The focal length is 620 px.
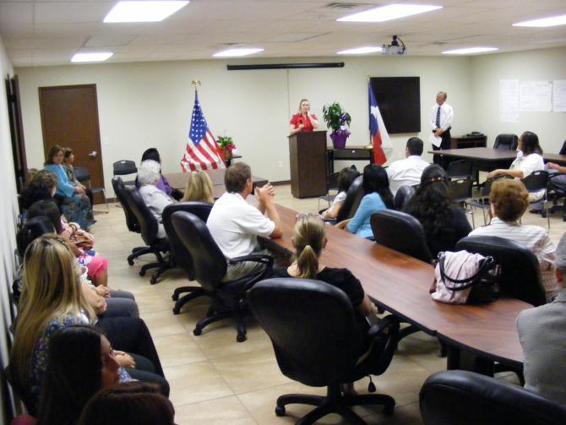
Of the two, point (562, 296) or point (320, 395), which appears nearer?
point (562, 296)

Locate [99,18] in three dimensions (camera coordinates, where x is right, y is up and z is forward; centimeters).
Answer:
(-155, 164, 524)

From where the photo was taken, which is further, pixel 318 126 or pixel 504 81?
pixel 504 81

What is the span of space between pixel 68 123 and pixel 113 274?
5.14 metres

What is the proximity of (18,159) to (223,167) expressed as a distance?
3850 mm

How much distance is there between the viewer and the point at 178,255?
4680 mm

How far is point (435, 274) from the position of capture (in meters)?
2.81

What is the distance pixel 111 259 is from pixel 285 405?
159 inches

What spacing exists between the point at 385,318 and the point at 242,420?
3.14ft

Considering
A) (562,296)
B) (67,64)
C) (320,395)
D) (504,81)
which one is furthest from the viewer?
(504,81)

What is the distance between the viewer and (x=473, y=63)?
44.7 feet

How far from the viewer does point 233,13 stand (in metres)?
5.36

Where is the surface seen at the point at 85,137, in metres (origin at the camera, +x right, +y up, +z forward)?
(-3.38, 1.29, 10.63)

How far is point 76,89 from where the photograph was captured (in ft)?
34.4

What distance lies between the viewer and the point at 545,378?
1.90m

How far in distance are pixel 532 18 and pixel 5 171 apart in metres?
5.74

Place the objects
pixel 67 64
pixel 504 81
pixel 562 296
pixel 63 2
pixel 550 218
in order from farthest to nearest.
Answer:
1. pixel 504 81
2. pixel 67 64
3. pixel 550 218
4. pixel 63 2
5. pixel 562 296

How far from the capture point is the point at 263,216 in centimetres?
428

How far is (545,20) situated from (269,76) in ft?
18.0

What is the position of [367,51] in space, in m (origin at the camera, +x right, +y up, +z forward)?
(1.48, 2.83, 10.90)

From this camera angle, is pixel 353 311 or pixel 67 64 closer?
pixel 353 311

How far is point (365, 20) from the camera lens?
6.43m

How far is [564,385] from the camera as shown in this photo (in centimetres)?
187
